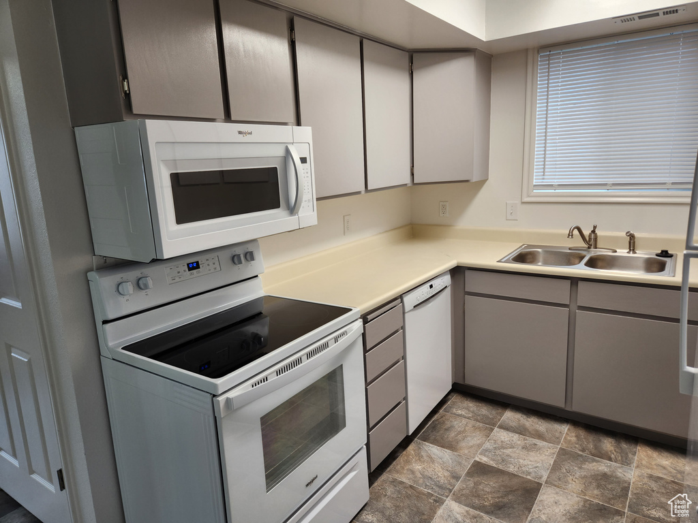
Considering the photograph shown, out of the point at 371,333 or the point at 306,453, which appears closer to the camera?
the point at 306,453

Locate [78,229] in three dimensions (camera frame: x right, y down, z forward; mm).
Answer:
(-850, -100, 1504)

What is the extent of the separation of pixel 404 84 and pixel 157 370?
2110 millimetres

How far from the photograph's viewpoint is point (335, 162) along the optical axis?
7.30 feet

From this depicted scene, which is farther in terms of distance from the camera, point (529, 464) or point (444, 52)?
point (444, 52)

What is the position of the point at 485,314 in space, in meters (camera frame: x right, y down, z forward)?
(0.77, 0.30, 2.69)

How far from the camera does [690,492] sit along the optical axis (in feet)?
5.08

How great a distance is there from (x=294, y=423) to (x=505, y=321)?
150 cm

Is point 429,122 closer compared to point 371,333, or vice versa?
point 371,333

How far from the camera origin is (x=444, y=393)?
9.02 feet

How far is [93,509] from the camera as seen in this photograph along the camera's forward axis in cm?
164

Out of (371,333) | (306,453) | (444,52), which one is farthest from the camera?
(444,52)

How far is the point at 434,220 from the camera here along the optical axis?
3.45 metres

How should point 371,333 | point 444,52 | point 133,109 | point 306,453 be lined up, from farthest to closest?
point 444,52 > point 371,333 > point 306,453 > point 133,109

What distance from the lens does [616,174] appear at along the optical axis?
2812 millimetres

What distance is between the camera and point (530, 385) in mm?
2637

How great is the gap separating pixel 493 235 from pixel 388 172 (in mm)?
970

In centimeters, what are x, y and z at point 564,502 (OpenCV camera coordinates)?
(91, 101, 201)

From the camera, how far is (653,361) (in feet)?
7.43

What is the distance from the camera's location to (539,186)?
305 centimetres

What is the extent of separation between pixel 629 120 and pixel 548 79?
20.6 inches

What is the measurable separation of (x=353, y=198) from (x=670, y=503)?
6.89ft

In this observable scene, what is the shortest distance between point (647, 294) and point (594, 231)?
2.16ft
